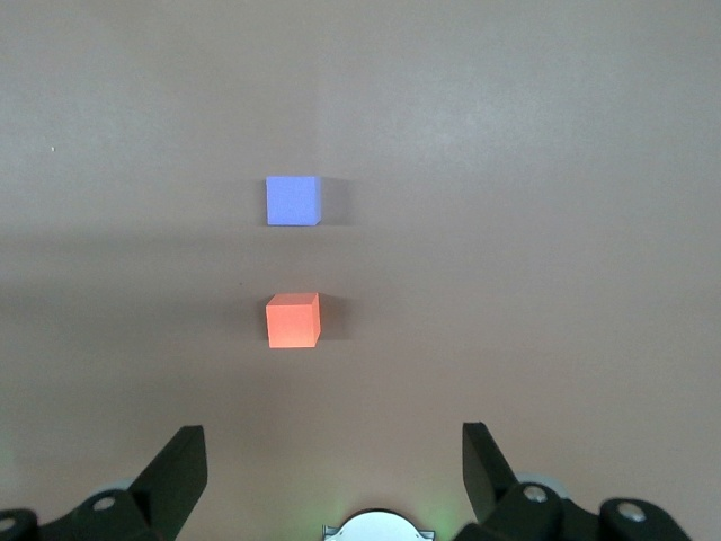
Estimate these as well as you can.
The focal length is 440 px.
depth of the spot at (454, 405) - 66 cm
the spot at (144, 364) depth estimate - 67 cm
lens-to-spot at (349, 354) distance - 65 cm
deeper object, the spot at (285, 353) vs the spot at (434, 103) - the spot at (285, 353)
the spot at (460, 320) depth (from camera) - 63 cm
the spot at (144, 364) → the spot at (454, 405) length - 48 cm
camera-to-spot at (275, 141) distance - 58 cm
